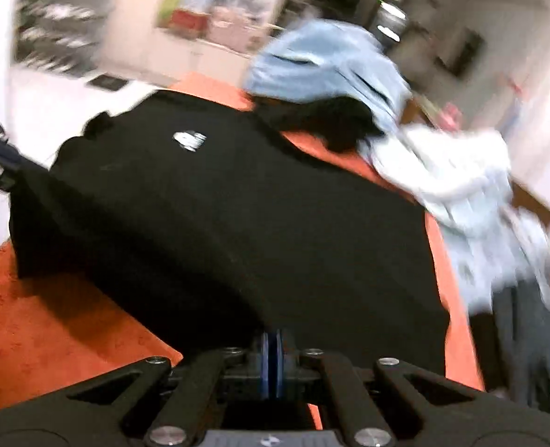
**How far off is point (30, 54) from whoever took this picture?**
2186 mm.

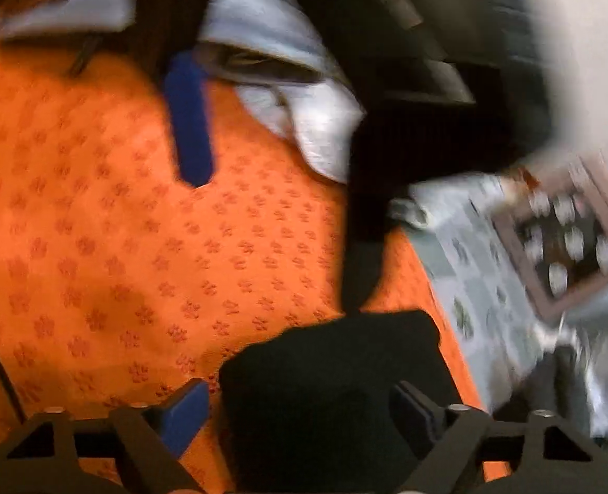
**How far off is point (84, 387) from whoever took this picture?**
161 mm.

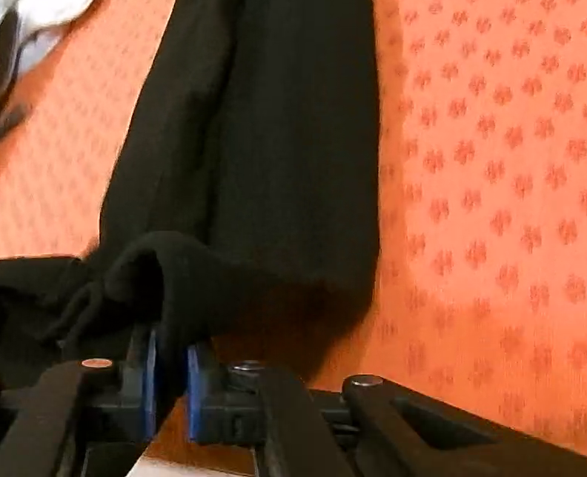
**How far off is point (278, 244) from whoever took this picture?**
293 mm.

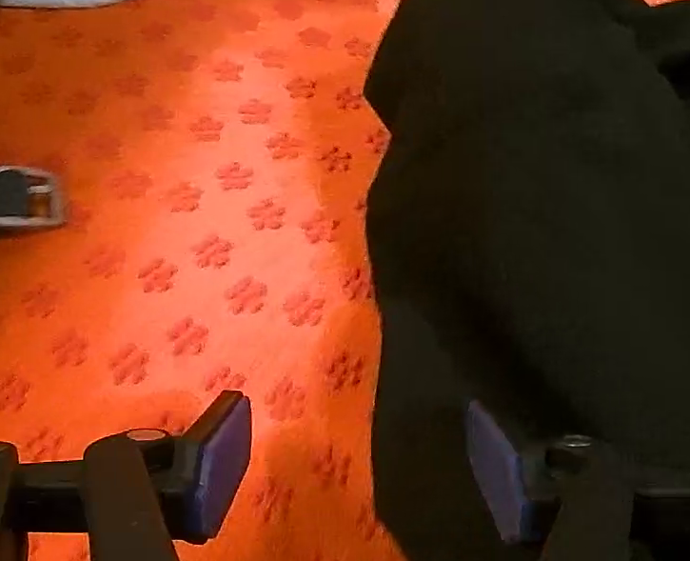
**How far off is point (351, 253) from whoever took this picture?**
226 mm.

